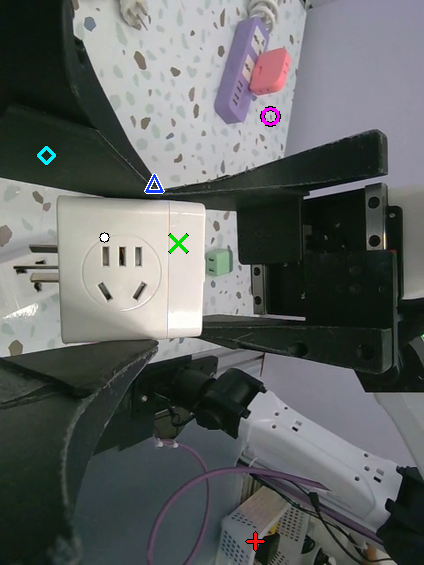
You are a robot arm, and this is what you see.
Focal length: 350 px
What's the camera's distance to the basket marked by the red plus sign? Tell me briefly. Around 72.0 centimeters.
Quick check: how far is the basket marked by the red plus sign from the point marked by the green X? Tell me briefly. About 80.8 centimeters, straight-line.
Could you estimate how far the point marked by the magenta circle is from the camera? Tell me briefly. About 67.1 centimeters.
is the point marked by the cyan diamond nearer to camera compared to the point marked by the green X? Yes.
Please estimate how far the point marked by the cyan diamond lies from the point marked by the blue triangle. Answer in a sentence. My estimate is 4.7 centimeters.
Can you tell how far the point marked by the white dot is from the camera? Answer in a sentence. It's about 13.4 centimeters away.
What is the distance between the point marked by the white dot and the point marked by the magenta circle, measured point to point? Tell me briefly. Best guess: 64.4 centimeters.
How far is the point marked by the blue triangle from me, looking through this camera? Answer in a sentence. The depth is 13.4 centimeters.
